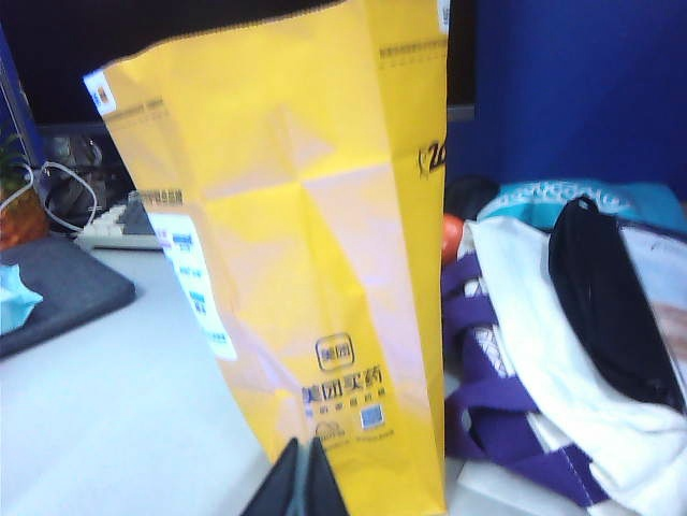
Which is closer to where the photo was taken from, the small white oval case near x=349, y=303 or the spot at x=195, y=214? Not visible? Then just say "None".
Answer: None
Tell me the distance from the viewpoint to the spot at x=471, y=335. In centimetres, please. Digits only.
Answer: 36
So how far is the spot at x=79, y=16 from the spot at x=305, y=257 in centimetres? Digits only.
Answer: 59
